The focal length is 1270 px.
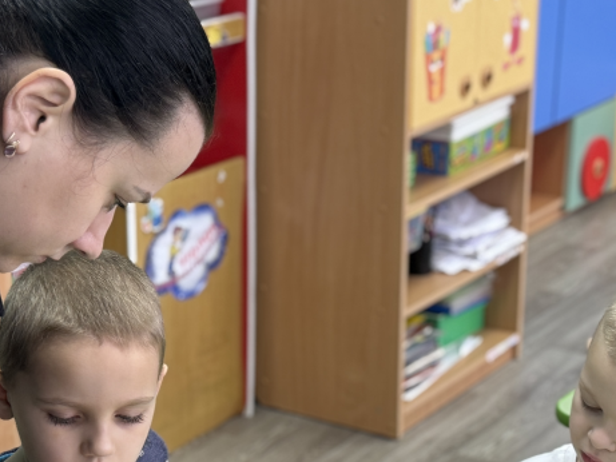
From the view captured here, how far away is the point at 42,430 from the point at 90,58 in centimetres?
57

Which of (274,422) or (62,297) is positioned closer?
(62,297)

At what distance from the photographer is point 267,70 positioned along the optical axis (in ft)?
10.6

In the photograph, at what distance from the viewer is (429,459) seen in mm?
3171

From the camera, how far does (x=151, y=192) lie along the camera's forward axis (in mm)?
1020

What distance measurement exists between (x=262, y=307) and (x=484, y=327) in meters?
0.78

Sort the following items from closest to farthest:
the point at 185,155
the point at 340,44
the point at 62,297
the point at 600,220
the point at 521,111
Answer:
the point at 185,155 < the point at 62,297 < the point at 340,44 < the point at 521,111 < the point at 600,220

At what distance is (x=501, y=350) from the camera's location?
3726 mm

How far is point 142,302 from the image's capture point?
4.57 ft

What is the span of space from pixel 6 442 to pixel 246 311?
1.07m

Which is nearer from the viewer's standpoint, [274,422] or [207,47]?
[207,47]

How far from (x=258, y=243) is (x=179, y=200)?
0.42m

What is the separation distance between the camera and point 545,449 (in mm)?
3170

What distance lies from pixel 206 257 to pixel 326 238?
325mm

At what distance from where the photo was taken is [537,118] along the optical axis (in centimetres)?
453

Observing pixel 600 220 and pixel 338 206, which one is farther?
pixel 600 220

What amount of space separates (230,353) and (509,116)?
1.08 m

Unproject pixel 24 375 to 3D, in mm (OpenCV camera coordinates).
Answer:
(-307, 157, 1358)

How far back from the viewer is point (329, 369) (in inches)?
132

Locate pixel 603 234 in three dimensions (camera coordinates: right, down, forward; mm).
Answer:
(1099, 15, 4858)

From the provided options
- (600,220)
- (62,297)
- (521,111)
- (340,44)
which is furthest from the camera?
(600,220)

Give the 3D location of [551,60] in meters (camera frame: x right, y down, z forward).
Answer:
(0.84, -0.59, 4.53)

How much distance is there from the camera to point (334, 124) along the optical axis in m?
3.17
